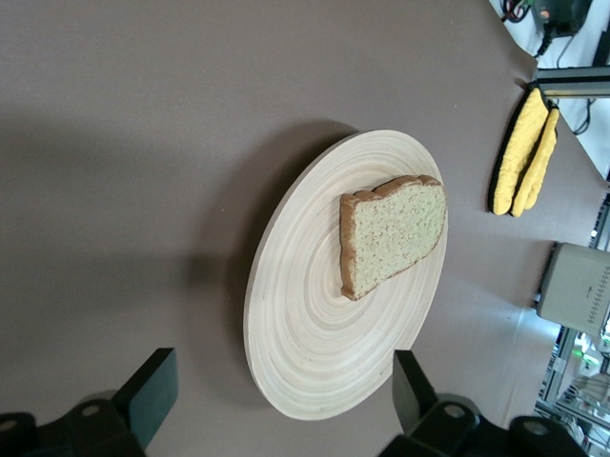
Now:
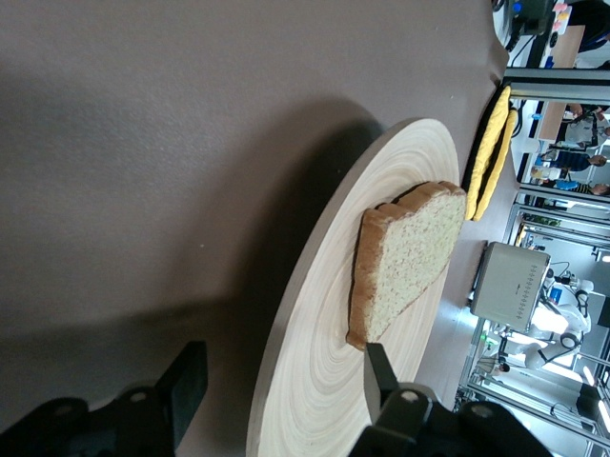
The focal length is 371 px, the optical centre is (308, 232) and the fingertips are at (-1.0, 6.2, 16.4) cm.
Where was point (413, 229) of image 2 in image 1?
[386, 210]
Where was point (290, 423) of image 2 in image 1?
[288, 338]
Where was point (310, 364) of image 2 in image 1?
[305, 302]
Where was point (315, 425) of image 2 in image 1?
[314, 348]
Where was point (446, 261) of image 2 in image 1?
[436, 240]
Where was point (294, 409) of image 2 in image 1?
[293, 330]
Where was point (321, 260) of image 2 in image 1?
[299, 225]
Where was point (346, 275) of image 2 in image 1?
[334, 241]
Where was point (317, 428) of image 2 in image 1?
[316, 351]
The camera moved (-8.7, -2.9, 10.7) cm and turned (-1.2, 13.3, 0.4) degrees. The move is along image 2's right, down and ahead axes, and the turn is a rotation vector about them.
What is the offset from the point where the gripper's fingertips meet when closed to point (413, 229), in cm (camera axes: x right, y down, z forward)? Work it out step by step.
Match in image 1: (386, 210)
Lens distortion: small
Without the rotation = (386, 210) rotated by (1.2, -13.3, -0.4) degrees = (299, 202)
Disparity in x = 299 − 413 = -114 px
Pixels from centre = 299 − 308 = -9 px
Depth = (focal length × move right − pixels from centre × move ahead) / disparity = (371 × (-8.7) − (-9) × 10.7) / (-114) = (-3227.7 − (-96.3)) / (-114) = -3131.4 / (-114) = 27.5 cm
Right of the camera = (x − centre x) × depth / focal length = (413 − 308) × 27.5 / 371 = 7.8 cm
Down from the camera = (y − centre y) × depth / focal length = (229 − 232) × 27.5 / 371 = -0.2 cm
Offset = (right, down, depth) − fingertips = (7.8, -0.2, 27.5) − (-1.0, 6.2, 16.4) = (8.8, -6.4, 11.1) cm
Is that point where the fingertips would close? no
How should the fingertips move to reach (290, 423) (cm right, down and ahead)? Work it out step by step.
Match in image 1: (288, 338)
Lens distortion: small
Without the rotation = (288, 338) rotated by (1.2, -13.3, -0.4) degrees = (200, 334)
Disparity in x = 200 − 290 = -90 px
Pixels from centre = 200 − 308 = -108 px
Depth = (focal length × move right − pixels from centre × move ahead) / disparity = (371 × (-8.7) − (-108) × 10.7) / (-90) = (-3227.7 − (-1155.6)) / (-90) = -2072.1 / (-90) = 23.0 cm
Right of the camera = (x − centre x) × depth / focal length = (290 − 308) × 23.0 / 371 = -1.1 cm
Down from the camera = (y − centre y) × depth / focal length = (423 − 232) × 23.0 / 371 = 11.8 cm
Offset = (right, down, depth) − fingertips = (-1.1, 11.8, 23.0) − (-1.0, 6.2, 16.4) = (-0.1, 5.6, 6.6) cm
Is that point where the fingertips would close? no
